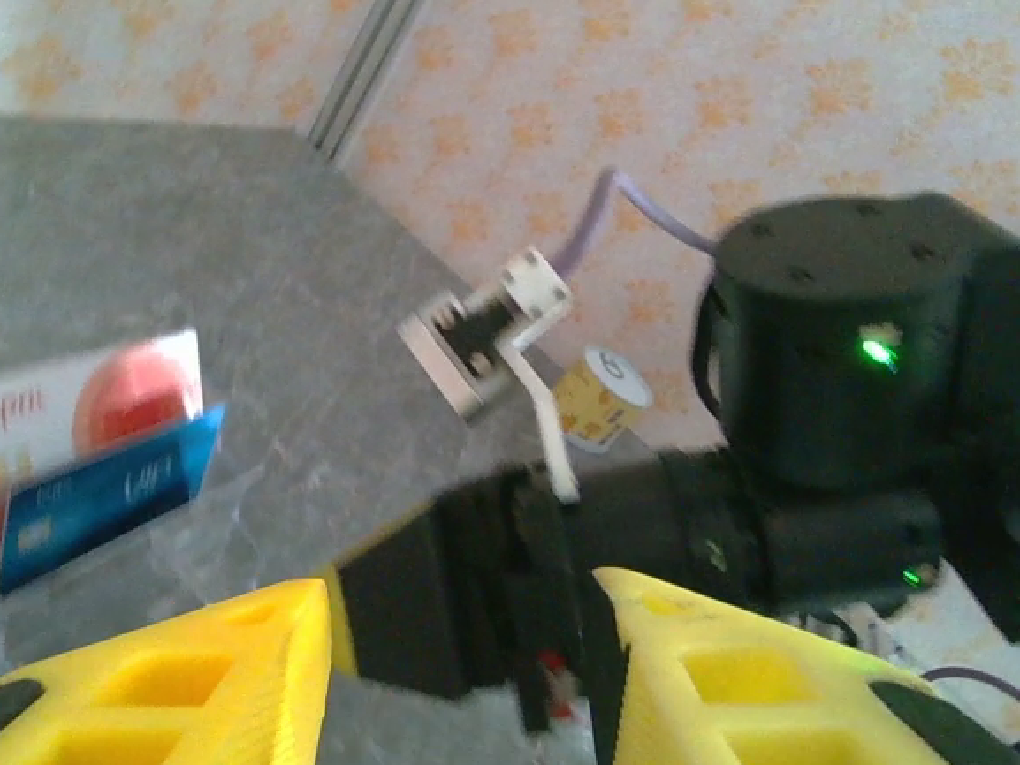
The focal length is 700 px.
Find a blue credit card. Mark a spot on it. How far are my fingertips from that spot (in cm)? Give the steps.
Where the fingertips would meet: at (458, 608), depth ~ 9.4 cm
Blue credit card: at (82, 507), depth ~ 23.7 cm
Ahead = object depth - fingertip depth = 23.7 - 9.4 = 14.3 cm
Right of the fingertips ~ -12.7 cm
Down from the fingertips ~ 1.9 cm
Straight-line distance = sqrt(ahead**2 + right**2 + down**2) = sqrt(14.3**2 + (-12.7)**2 + 1.9**2) = 19.2 cm
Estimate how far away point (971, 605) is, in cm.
61.6
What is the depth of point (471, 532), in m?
0.21
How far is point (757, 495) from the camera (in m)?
0.20
